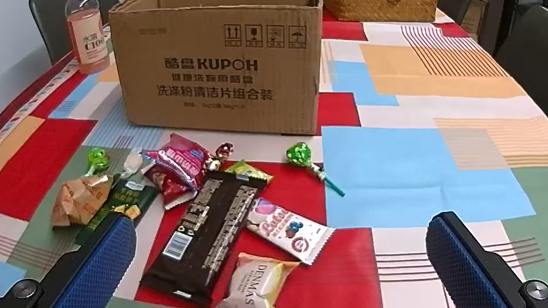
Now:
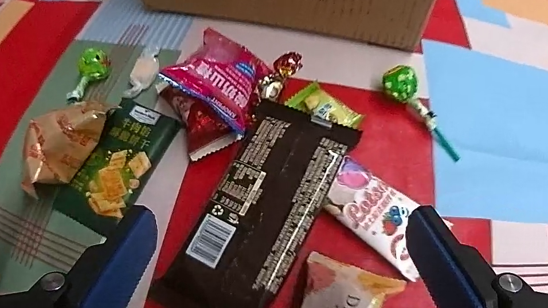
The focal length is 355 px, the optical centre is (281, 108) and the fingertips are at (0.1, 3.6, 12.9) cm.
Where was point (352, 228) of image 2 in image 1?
[265, 236]
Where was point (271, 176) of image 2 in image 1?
[212, 208]
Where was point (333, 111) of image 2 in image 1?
[252, 174]
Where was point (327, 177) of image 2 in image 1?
[246, 205]
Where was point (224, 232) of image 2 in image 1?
[185, 240]
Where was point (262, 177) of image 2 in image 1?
[207, 209]
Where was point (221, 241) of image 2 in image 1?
[183, 244]
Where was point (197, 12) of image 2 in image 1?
[166, 125]
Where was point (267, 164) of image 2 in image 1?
[210, 202]
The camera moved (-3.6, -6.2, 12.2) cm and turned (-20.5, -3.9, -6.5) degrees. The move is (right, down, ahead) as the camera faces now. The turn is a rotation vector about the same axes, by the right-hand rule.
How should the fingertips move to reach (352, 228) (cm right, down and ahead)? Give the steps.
Same point in image 1: (265, 236)
Lens distortion: small
Corrected for the turn = (265, 236) rotated by (20.5, 3.9, 6.5) degrees = (283, 103)
Parallax in y = 103 - 228 = -125 px
Pixels from centre = 103 - 108 = -5 px
Depth = (focal length · move down - pixels from centre · move ahead) / parallax = (355 · (-6.2) - (-5) · 12.2) / (-125) = (-2201 - (-61)) / (-125) = -2140 / (-125) = 17.1 cm
Right of the camera ≈ 3.6 cm
Down from the camera ≈ 6.1 cm
From the fingertips = (right, down, depth) - fingertips = (3.6, 6.1, 17.1) - (0.1, 3.6, 12.9) = (3.5, 2.5, 4.2) cm
Would the fingertips close on that exact spot? no
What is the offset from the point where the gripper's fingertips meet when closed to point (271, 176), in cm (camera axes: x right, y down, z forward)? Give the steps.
Same point in image 1: (212, 208)
Lens distortion: small
Corrected for the turn = (212, 208) rotated by (20.5, 3.9, 6.5) degrees = (235, 72)
Parallax in y = 72 - 176 = -104 px
Pixels from centre = 72 - 108 = -36 px
Depth = (focal length · move down - pixels from centre · move ahead) / parallax = (355 · (-6.2) - (-36) · 12.2) / (-104) = (-2201 - (-439.2)) / (-104) = -1761.8 / (-104) = 16.9 cm
Right of the camera = (x - centre x) · depth / focal length = (271 - 281) · 16.9 / 355 = -0.5 cm
Down from the camera = (y - centre y) · depth / focal length = (176 - 108) · 16.9 / 355 = 3.2 cm
From the fingertips = (right, down, depth) - fingertips = (-0.5, 3.2, 16.9) - (0.1, 3.6, 12.9) = (-0.6, -0.4, 4.0) cm
Would the fingertips close on that exact spot? no
